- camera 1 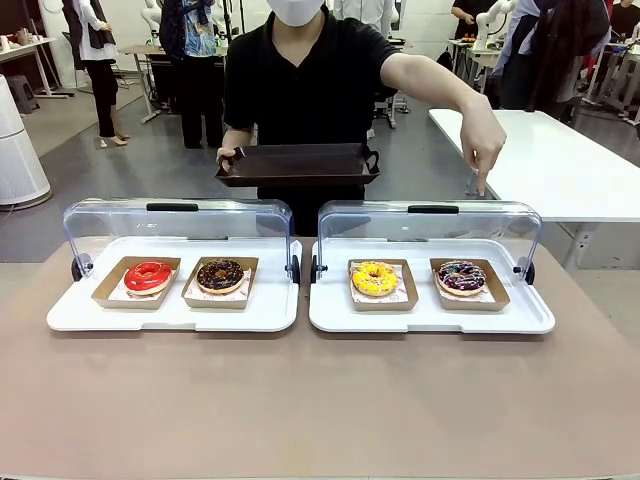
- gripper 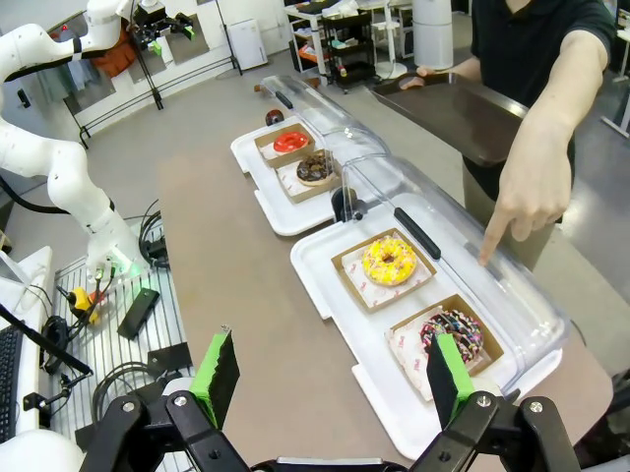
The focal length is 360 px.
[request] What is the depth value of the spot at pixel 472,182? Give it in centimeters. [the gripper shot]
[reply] 98.2cm
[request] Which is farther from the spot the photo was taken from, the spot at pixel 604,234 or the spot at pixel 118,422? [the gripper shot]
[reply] The spot at pixel 604,234
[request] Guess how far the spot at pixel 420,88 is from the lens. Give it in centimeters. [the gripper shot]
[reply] 75.2cm
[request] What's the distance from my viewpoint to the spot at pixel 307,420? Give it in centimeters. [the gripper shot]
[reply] 49.0cm
